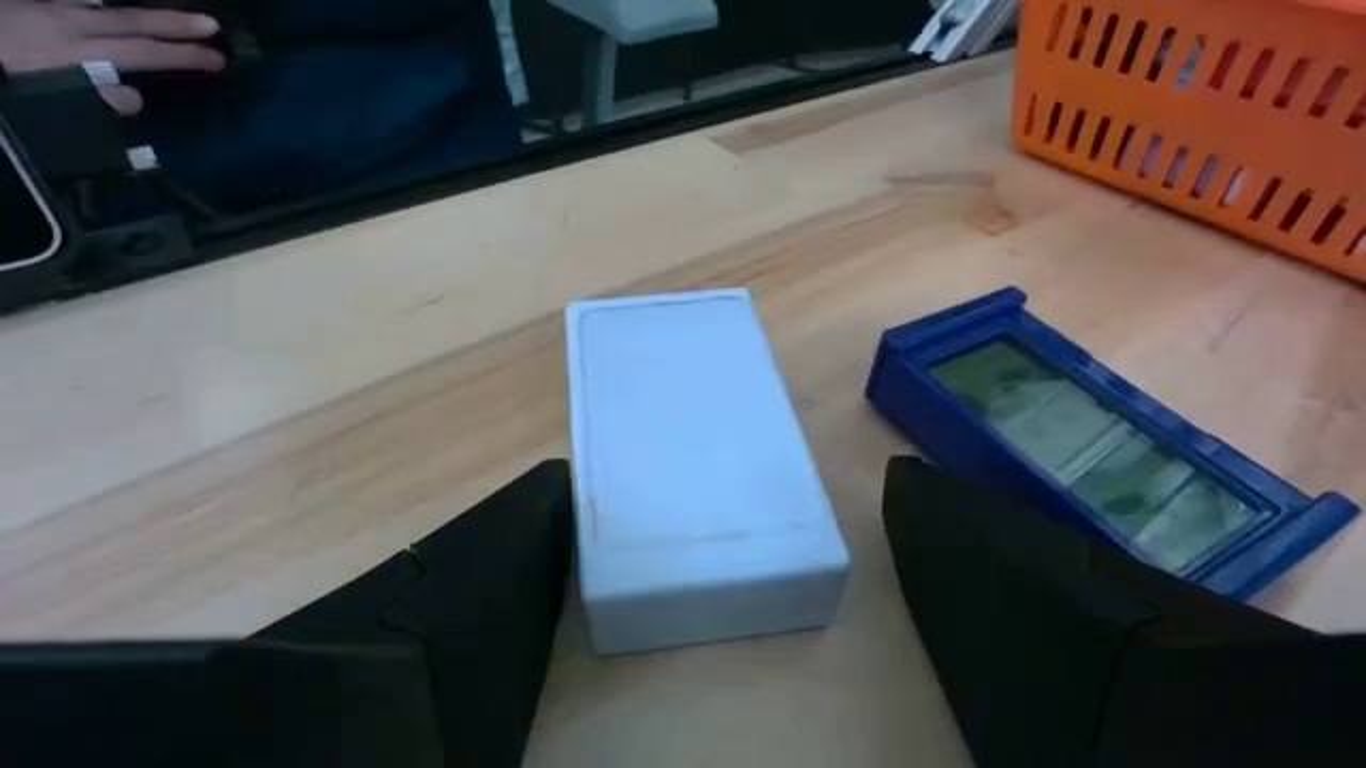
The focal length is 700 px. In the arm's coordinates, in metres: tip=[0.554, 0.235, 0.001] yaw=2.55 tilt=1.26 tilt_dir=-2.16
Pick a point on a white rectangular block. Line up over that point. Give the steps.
White rectangular block: pixel (694, 470)
Going straight down, the gripper lands at: (746, 499)
Gap right in the image ≈ -0.008 m
Gap up in the image ≈ -0.006 m (as if seen from straight overhead; perspective puts the point's pixel above the landing spot)
Image right, in the arm's axes = (cos(yaw), sin(yaw)) = (cos(2.55), sin(2.55)) = (-0.830, 0.558)
Image up, in the arm's axes = (-sin(yaw), cos(yaw)) = (-0.558, -0.830)
Move = gap right * image right + gap up * image up = -0.008 * (-0.830, 0.558) + (-0.006) * (-0.558, -0.830) = (0.010, 0.001) m
New position = tip + move = (0.554, 0.235) + (0.010, 0.001) = (0.564, 0.236) m
Length of the move = sqrt(0.010^2 + 0.001^2) = 0.010 m
Lined up before the move (within 0.02 m)? 0.010 < 0.02, so yes
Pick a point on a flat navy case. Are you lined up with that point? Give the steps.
Flat navy case: pixel (1100, 436)
Going straight down, the gripper lands at: (746, 499)
Gap right in the image ≈ 0.055 m
Gap up in the image ≈ 0.004 m
Image right, in the arm's axes = (cos(yaw), sin(yaw)) = (cos(2.55), sin(2.55)) = (-0.830, 0.558)
Image up, in the arm's axes = (-sin(yaw), cos(yaw)) = (-0.558, -0.830)
Move = gap right * image right + gap up * image up = 0.055 * (-0.830, 0.558) + 0.004 * (-0.558, -0.830) = (-0.048, 0.027) m
New position = tip + move = (0.554, 0.235) + (-0.048, 0.027) = (0.506, 0.262) m
Length of the move = sqrt((-0.048)^2 + 0.027^2) = 0.055 m
Lined up (within 0.02 m)? 0.055 >= 0.02, so no
